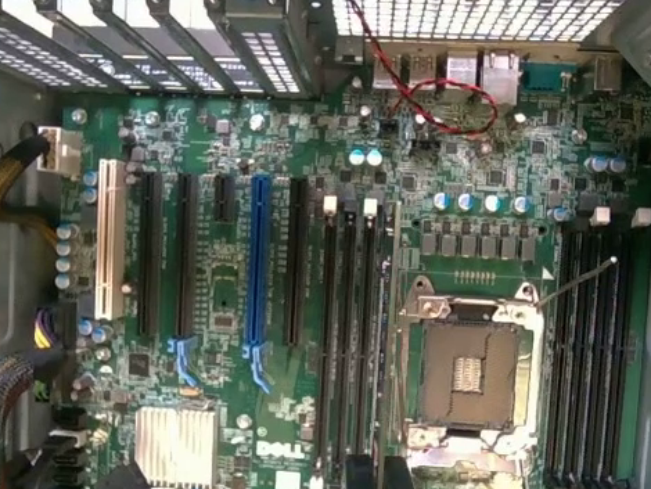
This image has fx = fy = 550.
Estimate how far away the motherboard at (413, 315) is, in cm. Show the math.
Physical size ≈ 30.9 cm
Edge pixels: (79, 337), (645, 300)
Apparent size = sqrt((645 - 79)^2 + (337 - 300)^2) = 567 px
Depth = focal length * physical size / apparent size = 550 * 30.9 / 567 = 30.0 cm
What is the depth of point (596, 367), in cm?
28.6
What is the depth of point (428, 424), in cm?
29.7
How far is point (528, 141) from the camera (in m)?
0.288
